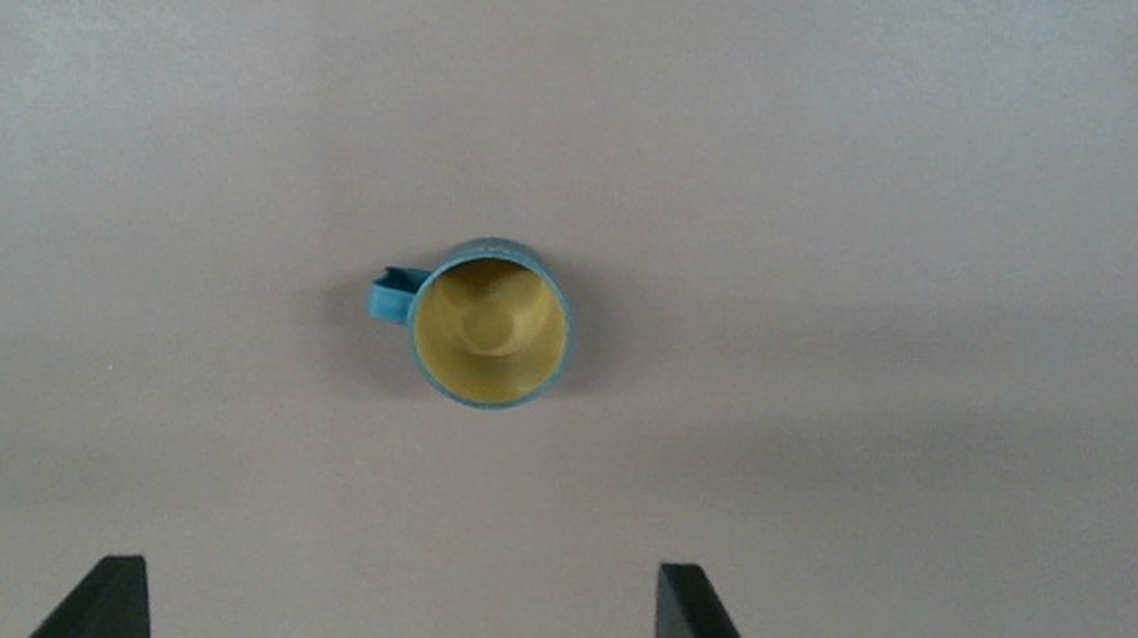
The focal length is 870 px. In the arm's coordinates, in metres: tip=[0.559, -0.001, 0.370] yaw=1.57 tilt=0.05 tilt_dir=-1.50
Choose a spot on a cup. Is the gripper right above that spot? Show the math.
Cup: at (489, 316)
Spot straight below the gripper: (470, 291)
Error right in the picture ≈ 0.011 m
Error up in the picture ≈ -0.015 m
Picture right, in the arm's axes = (cos(yaw), sin(yaw)) = (cos(1.57), sin(1.57)) = (0.001, 1.000)
Picture up, in the arm's axes = (-sin(yaw), cos(yaw)) = (-1.000, 0.001)
Move = error right × picture right + error up × picture up = 0.011 × (0.001, 1.000) + (-0.015) × (-1.000, 0.001) = (0.015, 0.011) m
Goal = tip + move = (0.559, -0.001) + (0.015, 0.011) = (0.574, 0.010) m
Length of the move = √(0.015² + 0.011²) = 0.019 m
Lined up (within 0.02 m)? 0.019 < 0.02, so yes
